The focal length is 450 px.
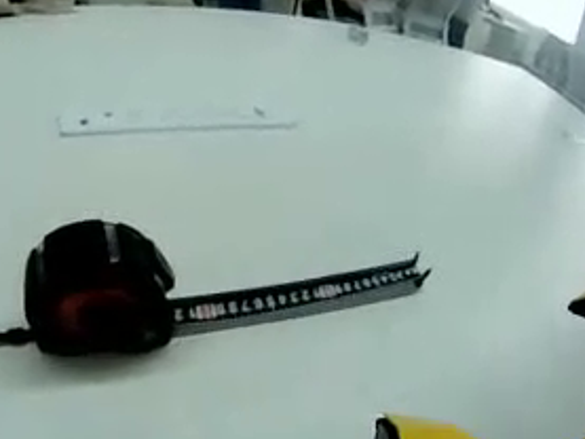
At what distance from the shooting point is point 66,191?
369mm

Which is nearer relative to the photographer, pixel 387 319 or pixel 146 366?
pixel 146 366

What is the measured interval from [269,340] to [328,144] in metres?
0.323

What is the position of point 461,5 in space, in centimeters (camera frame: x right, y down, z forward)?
(172.0, -191.7, 367.6)

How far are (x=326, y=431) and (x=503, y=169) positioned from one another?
0.587m

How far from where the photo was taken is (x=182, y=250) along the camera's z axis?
355mm

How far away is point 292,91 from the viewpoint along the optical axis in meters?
0.691

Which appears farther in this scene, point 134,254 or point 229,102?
point 229,102

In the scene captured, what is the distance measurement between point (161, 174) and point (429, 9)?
12.019 feet

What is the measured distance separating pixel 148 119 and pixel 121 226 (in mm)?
302

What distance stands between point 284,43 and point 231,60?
221 mm

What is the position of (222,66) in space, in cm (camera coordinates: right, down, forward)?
(-10.8, -25.4, 71.0)

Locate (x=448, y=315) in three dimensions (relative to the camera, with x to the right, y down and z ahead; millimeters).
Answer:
(147, 85, 387)

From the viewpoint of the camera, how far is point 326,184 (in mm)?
495

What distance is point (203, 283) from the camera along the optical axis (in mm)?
335

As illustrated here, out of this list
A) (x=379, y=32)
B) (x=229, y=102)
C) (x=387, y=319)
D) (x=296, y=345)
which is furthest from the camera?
(x=379, y=32)

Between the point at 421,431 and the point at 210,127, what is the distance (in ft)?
1.573

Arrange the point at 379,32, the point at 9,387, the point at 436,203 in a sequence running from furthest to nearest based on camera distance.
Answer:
the point at 379,32 > the point at 436,203 > the point at 9,387

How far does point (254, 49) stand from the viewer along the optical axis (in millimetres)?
818

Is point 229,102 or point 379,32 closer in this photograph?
point 229,102

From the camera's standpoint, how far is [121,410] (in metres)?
0.237

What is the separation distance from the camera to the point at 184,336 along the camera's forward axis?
0.293 metres

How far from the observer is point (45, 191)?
360 millimetres
